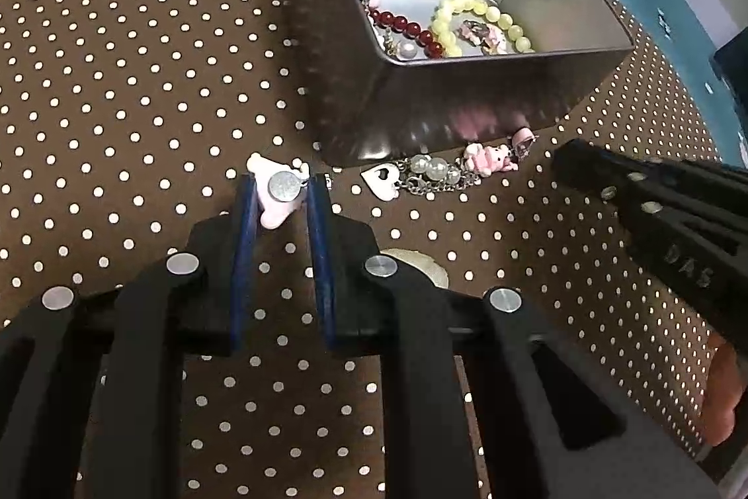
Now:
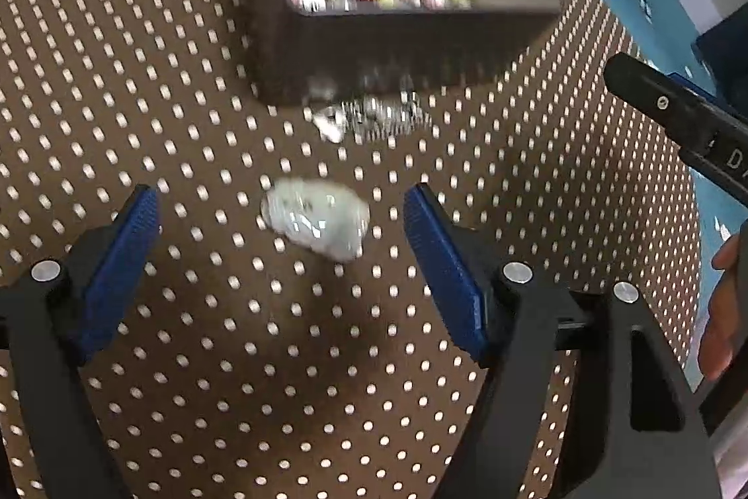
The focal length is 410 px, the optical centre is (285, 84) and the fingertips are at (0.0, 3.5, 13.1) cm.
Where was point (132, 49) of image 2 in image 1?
[171, 96]
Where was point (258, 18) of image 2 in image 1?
[319, 63]
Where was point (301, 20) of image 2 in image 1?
[393, 69]
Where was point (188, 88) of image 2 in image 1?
[239, 142]
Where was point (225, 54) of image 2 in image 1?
[280, 105]
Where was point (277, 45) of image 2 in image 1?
[356, 96]
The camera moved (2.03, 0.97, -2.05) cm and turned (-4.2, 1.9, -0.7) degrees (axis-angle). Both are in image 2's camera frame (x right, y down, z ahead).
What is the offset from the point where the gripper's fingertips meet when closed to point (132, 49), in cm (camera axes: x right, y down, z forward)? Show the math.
Same point in image 1: (171, 96)
Lens distortion: too large to triangulate
Estimated depth ≈ 18.9 cm
Right of the camera ≈ -7.4 cm
Down from the camera ≈ -1.7 cm
Offset = (right, down, depth) − fingertips = (-7.4, -1.7, 18.9) − (0.0, 3.5, 13.1) = (-7.4, -5.2, 5.8) cm
Between the fingers? no
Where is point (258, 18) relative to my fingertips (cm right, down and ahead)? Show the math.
Same point in image 1: (319, 63)
Lens distortion: small
Without the rotation = (319, 63) rotated by (4.2, -1.9, 0.7) degrees = (306, 33)
Shift in x = 306 − 258 = 48 px
Pixels from centre = 306 − 285 = 21 px
Depth = (focal length × move right − pixels from centre × move ahead) ÷ shift = (410 × 2.03 − 21 × (-2.05)) ÷ 48 = (832.3 − (-43.05)) ÷ 48 = 875.35 ÷ 48 = 18.2 cm
Right of the camera = (x − centre x) × depth ÷ focal length = (258 − 285) × 18.2 ÷ 410 = -1.2 cm
Down from the camera = (y − centre y) × depth ÷ focal length = (18 − 84) × 18.2 ÷ 410 = -2.9 cm
Offset = (right, down, depth) − fingertips = (-1.2, -2.9, 18.2) − (0.0, 3.5, 13.1) = (-1.2, -6.4, 5.1) cm
Between the fingers? no
